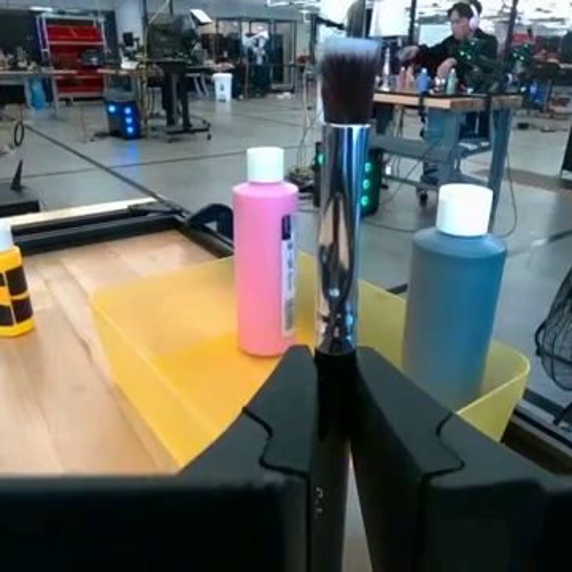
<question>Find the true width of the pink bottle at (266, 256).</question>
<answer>1.8 inches</answer>
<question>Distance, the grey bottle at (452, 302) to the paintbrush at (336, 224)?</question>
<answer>5.9 inches</answer>
